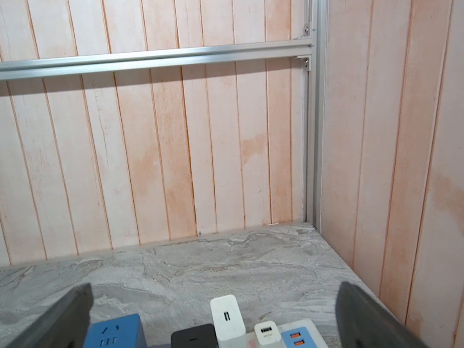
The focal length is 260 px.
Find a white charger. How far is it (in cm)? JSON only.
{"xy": [225, 310], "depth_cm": 30.9}
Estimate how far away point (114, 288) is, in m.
0.482
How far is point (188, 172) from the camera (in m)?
0.596
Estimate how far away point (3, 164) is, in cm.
53.8
